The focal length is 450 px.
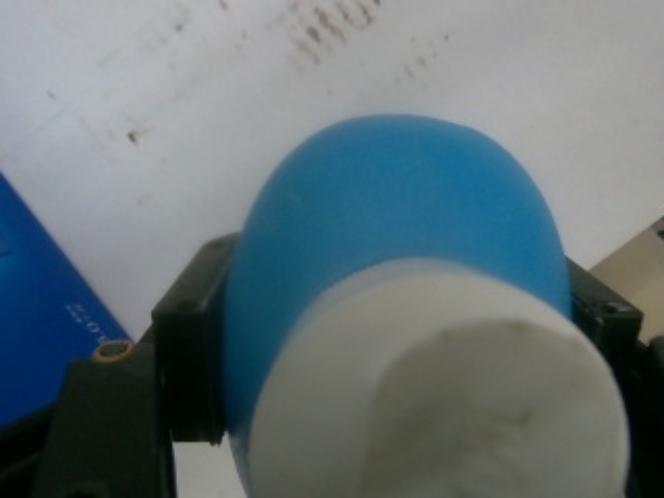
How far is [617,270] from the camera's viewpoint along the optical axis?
1.422 feet

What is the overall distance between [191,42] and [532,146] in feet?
0.771

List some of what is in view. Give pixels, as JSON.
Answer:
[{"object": "bottle", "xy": [389, 206]}]

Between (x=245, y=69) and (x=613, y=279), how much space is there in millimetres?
386

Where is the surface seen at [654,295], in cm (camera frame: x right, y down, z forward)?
(31.7, 4.6, 44.0)

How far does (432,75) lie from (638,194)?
16.5cm

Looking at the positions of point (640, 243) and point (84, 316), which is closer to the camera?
point (84, 316)

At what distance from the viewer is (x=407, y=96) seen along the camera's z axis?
0.298 m

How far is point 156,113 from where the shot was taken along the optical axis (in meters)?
0.293

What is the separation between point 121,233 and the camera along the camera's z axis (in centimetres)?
30.1

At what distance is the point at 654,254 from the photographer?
1.460 feet

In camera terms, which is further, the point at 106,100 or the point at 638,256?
the point at 638,256

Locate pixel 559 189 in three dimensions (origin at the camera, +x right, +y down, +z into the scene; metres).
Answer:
(0.155, -0.041, 0.308)

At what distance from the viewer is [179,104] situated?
0.293 m

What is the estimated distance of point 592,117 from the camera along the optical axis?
30.3cm

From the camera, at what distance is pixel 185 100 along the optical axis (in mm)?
293

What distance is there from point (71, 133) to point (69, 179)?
0.030 m
